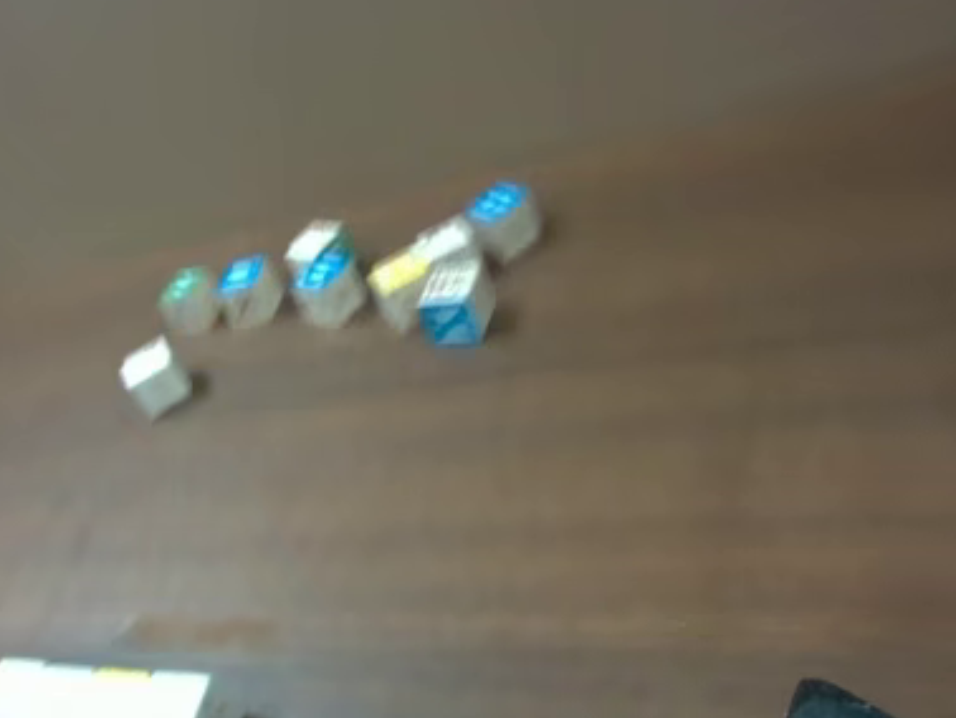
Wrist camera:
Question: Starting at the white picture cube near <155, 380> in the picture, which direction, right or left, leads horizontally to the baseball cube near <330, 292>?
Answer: right

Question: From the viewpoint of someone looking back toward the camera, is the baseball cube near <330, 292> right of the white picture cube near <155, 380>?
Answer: no

